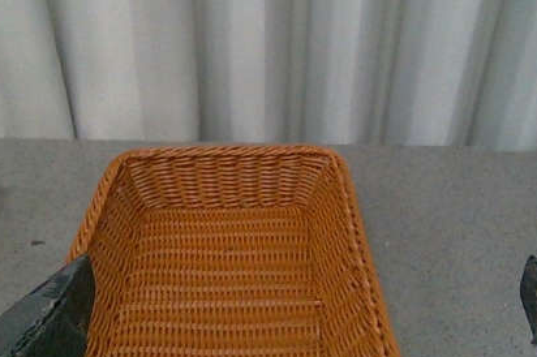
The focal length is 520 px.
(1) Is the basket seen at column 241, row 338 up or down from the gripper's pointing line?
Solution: down
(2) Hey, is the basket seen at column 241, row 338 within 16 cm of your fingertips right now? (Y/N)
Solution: N
